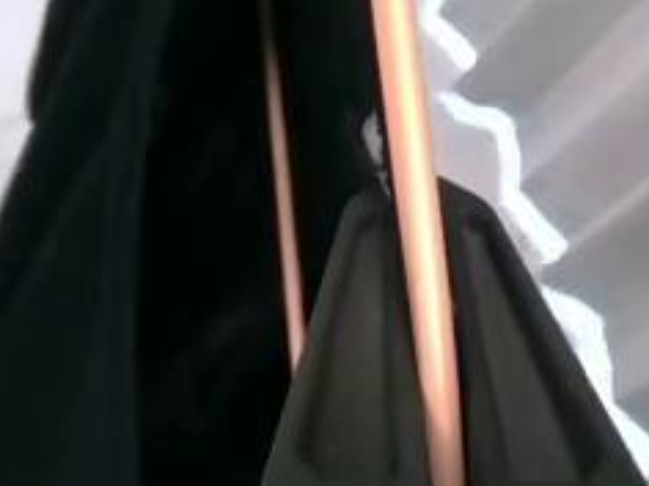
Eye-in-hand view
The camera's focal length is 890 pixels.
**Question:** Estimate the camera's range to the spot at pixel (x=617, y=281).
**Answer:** 147.9 centimeters

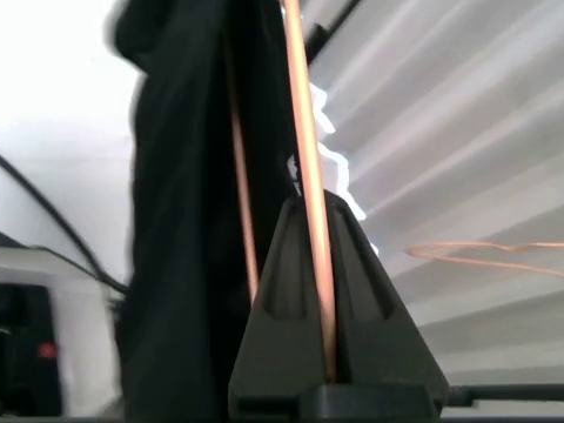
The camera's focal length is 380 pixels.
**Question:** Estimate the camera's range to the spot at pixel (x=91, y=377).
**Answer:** 78.0 centimeters

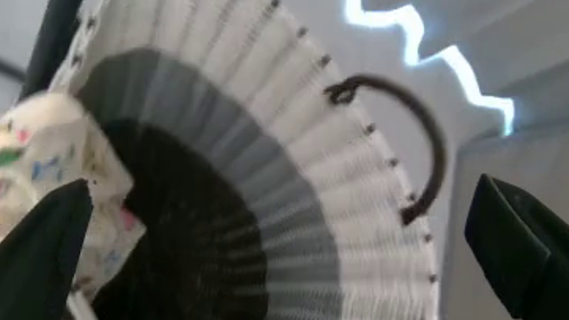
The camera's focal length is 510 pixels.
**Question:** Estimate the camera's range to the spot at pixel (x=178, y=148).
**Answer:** 67.8 centimeters

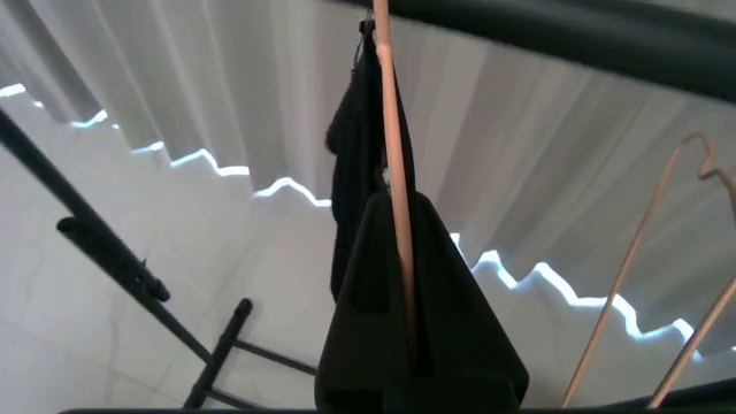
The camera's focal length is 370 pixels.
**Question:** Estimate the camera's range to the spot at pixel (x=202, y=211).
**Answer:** 132.6 centimeters

